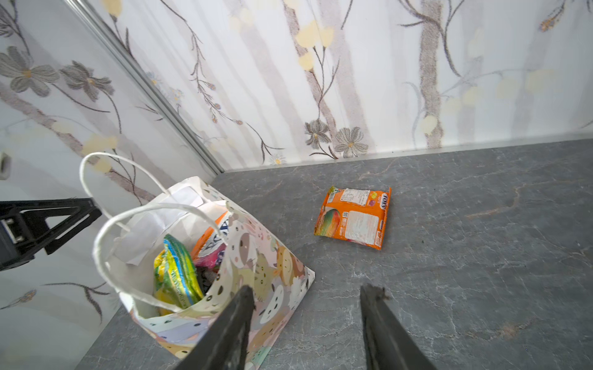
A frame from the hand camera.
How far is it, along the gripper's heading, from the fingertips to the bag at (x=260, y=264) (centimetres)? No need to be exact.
12 centimetres.
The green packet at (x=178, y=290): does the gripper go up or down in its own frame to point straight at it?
Down.
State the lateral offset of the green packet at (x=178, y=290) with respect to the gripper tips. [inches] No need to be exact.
5 inches left.
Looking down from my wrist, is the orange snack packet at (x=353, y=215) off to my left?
No.
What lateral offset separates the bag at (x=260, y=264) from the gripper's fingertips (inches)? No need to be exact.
2 inches left.
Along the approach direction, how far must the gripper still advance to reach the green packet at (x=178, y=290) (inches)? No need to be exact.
4 inches.
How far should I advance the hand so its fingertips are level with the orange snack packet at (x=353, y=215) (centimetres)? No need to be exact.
31 centimetres.
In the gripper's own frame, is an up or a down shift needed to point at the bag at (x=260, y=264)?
Down.
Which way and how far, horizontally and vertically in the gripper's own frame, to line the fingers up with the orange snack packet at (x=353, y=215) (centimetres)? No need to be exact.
11 centimetres right and 18 centimetres down.
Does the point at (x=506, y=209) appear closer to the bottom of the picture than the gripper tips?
No.
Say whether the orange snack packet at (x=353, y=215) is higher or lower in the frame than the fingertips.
Higher.
